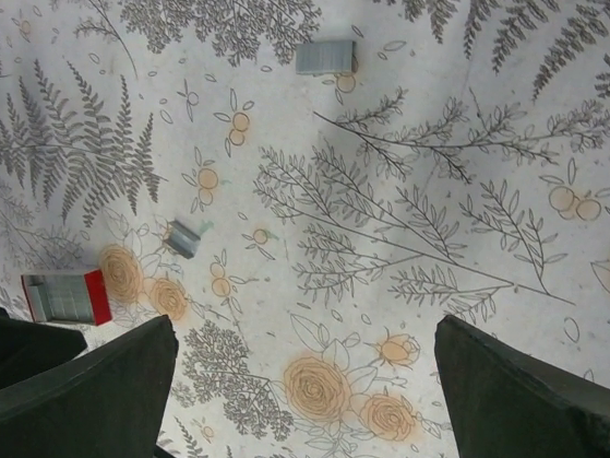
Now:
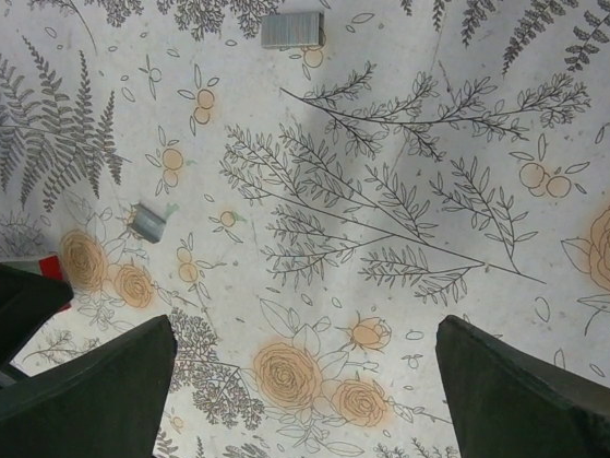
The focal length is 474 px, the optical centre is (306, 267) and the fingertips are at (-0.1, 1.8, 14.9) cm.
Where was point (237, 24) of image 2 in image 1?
[272, 51]
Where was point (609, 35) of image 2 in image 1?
out of view
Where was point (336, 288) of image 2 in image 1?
[366, 305]
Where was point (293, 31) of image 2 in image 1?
[327, 58]
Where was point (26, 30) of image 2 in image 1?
[71, 56]
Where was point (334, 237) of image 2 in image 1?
[364, 256]
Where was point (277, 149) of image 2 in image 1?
[310, 170]
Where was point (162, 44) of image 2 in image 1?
[199, 69]
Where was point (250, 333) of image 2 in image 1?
[281, 347]
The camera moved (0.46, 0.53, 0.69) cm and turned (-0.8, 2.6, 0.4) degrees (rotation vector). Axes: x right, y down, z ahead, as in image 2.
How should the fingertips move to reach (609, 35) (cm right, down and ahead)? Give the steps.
Same point in image 1: out of view, so can't triangulate
Depth ≈ 16.0 cm
Right of the camera ≈ 10.4 cm
Down from the camera ≈ -7.9 cm
Offset = (right, down, depth) - fingertips = (10.4, -7.9, 16.0) - (-0.1, 1.8, 14.9) = (10.5, -9.7, 1.1) cm
Between the fingers? no
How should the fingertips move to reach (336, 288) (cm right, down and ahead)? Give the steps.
Same point in image 1: (366, 305)
Lens distortion: small
With the camera's turn undone = (366, 305) rotated by (0.8, -2.6, -0.4) degrees = (344, 298)
Parallax in y = 298 - 288 = 10 px
Pixels from centre = 298 - 267 = 31 px
Depth = (focal length * move down - pixels from centre * move ahead) / parallax = (474 * 0.53 - 31 * 0.69) / 10 = (251.22 - 21.39) / 10 = 229.83 / 10 = 23.0 cm
Right of the camera = (x - centre x) * depth / focal length = (336 - 306) * 23.0 / 474 = 1.5 cm
Down from the camera = (y - centre y) * depth / focal length = (288 - 267) * 23.0 / 474 = 1.0 cm
Offset = (right, down, depth) - fingertips = (1.5, 1.0, 23.0) - (-0.1, 1.8, 14.9) = (1.6, -0.8, 8.1) cm
Between the fingers? no
